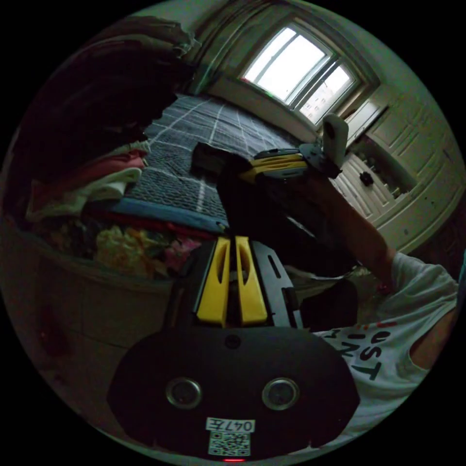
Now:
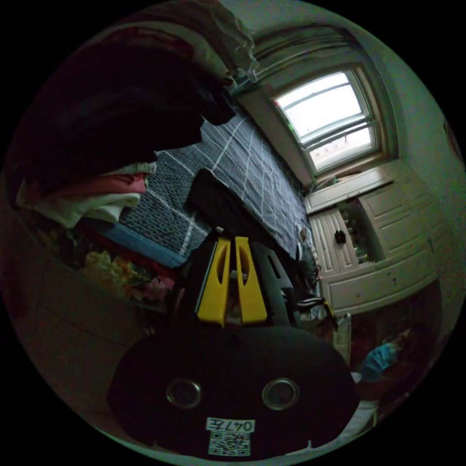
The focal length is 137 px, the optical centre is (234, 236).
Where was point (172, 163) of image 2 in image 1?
[167, 147]
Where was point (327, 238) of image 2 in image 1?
[354, 184]
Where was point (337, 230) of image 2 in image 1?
[361, 173]
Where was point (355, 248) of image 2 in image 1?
[385, 184]
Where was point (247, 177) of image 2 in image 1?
[248, 144]
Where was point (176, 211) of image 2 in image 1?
[183, 178]
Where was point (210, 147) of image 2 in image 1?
[199, 130]
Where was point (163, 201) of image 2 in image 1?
[167, 173]
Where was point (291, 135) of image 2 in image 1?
[274, 101]
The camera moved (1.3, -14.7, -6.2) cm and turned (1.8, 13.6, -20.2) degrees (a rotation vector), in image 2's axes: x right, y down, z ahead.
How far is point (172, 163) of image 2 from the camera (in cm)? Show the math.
Same point in image 1: (167, 147)
Lens distortion: too large to triangulate
Depth by eye: about 44.6 cm
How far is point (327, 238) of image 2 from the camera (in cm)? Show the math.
Same point in image 1: (354, 184)
Lens distortion: too large to triangulate
Depth by eye: about 203.5 cm
